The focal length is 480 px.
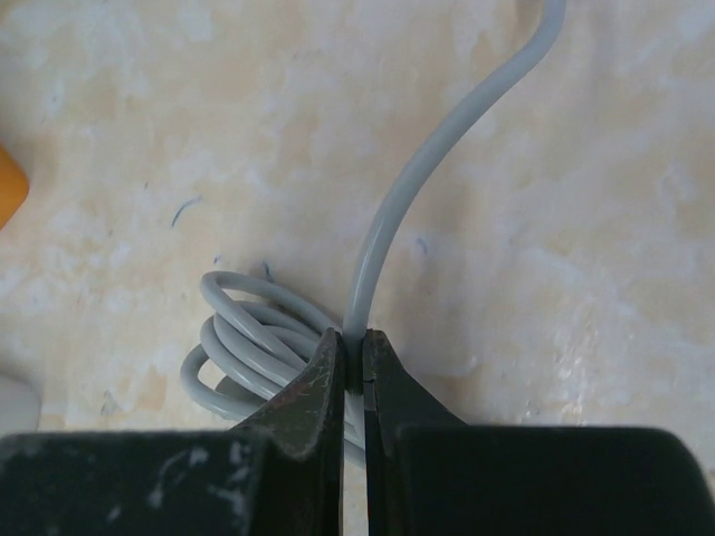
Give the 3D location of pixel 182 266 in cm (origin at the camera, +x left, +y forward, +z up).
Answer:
(7.8, 22.0, 0.1)

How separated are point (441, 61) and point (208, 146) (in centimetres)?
10.7

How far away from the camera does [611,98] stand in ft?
0.577

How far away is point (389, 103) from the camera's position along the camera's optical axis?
0.196m

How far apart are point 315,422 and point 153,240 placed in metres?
0.173

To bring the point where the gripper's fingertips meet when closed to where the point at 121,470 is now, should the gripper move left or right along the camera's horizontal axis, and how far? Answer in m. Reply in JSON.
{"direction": "left", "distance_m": 0.017}

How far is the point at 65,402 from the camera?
23.6cm

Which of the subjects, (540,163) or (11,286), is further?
(11,286)

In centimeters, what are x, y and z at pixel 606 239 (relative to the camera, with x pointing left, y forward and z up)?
(-9.3, 17.7, 1.1)

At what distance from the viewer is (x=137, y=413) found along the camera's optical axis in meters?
0.226

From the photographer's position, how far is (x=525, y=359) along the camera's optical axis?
184 mm

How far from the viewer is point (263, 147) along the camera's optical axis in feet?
0.689

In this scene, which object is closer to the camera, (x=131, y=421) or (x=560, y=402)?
(x=560, y=402)

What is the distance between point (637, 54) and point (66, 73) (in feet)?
0.822

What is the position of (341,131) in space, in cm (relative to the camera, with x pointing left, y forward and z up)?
(0.7, 20.1, 5.7)

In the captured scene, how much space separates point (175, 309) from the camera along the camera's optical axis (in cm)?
22.1

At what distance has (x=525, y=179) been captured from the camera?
184mm

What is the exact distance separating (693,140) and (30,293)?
297 mm

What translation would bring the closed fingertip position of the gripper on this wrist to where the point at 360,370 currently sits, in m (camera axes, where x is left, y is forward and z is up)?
(0.001, -0.041, -0.001)

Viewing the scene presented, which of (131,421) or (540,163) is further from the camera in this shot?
(131,421)

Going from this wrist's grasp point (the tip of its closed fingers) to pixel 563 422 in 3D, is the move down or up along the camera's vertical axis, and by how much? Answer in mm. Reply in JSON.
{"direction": "down", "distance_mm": 38}

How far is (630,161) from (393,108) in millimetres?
92

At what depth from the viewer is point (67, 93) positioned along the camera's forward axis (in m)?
0.234

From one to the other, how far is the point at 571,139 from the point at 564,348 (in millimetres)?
80

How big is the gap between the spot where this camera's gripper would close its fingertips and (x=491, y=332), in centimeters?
6.4
